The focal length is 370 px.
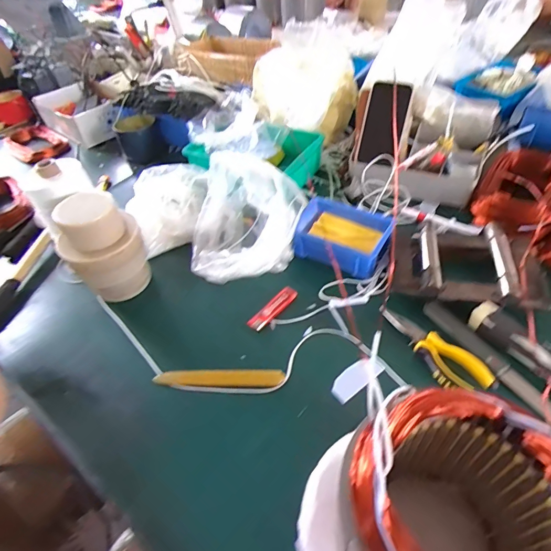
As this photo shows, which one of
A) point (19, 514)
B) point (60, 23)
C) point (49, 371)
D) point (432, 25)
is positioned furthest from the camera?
point (60, 23)

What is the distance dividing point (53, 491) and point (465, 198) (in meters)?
1.131

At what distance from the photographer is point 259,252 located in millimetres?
554

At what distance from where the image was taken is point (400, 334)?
1.609 ft

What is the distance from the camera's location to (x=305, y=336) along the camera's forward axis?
0.509m

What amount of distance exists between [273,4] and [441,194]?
4.281ft

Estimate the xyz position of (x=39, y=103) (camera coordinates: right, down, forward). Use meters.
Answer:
(-0.650, -0.475, 1.019)

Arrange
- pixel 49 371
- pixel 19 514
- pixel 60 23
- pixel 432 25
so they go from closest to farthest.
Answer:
1. pixel 49 371
2. pixel 432 25
3. pixel 19 514
4. pixel 60 23

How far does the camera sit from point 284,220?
533 millimetres

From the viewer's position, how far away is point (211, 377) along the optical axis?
1.547 feet

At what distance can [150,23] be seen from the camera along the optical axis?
141.1 centimetres

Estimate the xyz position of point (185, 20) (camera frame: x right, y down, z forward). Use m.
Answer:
(-0.328, -0.929, 1.349)

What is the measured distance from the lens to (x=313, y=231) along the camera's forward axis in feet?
2.030

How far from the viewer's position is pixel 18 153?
3.055 feet

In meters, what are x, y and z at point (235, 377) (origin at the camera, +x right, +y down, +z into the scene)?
(-0.051, 0.129, 0.468)

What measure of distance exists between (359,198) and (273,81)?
1.122 ft

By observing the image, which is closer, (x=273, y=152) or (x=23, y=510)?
(x=273, y=152)

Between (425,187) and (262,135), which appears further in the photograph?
(262,135)

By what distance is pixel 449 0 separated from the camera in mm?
652

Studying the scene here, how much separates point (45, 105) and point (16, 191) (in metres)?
0.394

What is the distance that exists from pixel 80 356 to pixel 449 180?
65.5 centimetres

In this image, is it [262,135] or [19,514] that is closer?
[262,135]

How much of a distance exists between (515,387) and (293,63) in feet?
2.299
